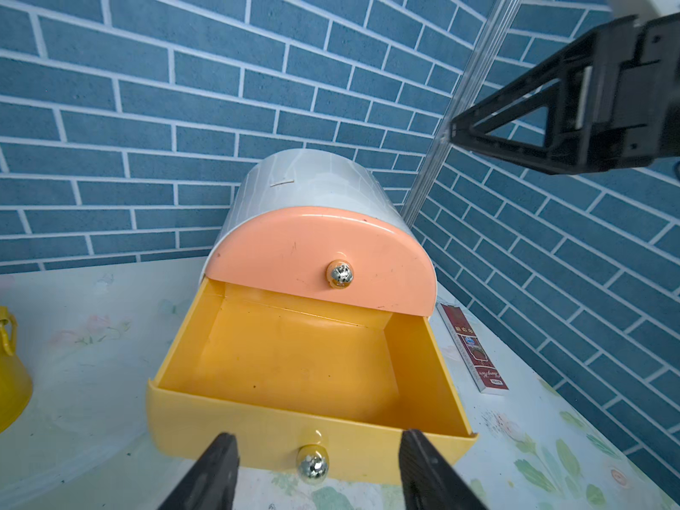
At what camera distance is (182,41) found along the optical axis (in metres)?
0.359

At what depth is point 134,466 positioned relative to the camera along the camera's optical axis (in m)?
0.252

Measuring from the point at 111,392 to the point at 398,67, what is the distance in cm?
65.8

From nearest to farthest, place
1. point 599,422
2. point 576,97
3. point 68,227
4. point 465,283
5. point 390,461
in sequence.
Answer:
1. point 576,97
2. point 390,461
3. point 68,227
4. point 599,422
5. point 465,283

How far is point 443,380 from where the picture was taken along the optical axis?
0.240m

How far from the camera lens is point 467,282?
0.740 metres

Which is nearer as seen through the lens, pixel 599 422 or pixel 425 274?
pixel 425 274

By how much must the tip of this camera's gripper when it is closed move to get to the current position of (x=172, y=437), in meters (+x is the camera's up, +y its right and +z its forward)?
(-0.059, -0.106, 0.086)

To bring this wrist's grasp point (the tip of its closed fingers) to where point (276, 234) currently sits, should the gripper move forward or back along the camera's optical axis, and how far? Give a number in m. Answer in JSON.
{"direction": "forward", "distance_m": 0.131}

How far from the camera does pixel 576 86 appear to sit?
0.177m

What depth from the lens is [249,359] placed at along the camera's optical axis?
0.887ft

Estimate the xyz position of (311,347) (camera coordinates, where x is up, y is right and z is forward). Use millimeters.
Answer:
(-95, -32, 306)

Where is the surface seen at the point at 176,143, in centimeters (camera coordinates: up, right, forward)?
(15.3, -24.3, 41.5)

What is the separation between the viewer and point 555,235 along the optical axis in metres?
0.586

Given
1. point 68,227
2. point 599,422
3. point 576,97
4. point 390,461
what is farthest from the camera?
point 599,422

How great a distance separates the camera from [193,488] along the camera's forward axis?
2.48 inches

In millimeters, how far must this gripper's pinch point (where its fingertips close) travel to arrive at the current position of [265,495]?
258

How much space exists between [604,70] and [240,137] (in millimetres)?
431

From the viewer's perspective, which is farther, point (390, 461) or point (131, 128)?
point (131, 128)

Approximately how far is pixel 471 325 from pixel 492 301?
104 millimetres

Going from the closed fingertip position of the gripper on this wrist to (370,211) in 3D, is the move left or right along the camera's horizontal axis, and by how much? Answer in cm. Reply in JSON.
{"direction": "right", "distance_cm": 3.1}

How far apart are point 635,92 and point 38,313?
22.81 inches

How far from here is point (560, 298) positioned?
58.5 centimetres

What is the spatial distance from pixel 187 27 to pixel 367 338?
418 millimetres

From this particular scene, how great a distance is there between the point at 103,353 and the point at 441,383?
1.262 ft

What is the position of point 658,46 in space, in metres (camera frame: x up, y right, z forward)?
(0.088, 0.143, 0.148)
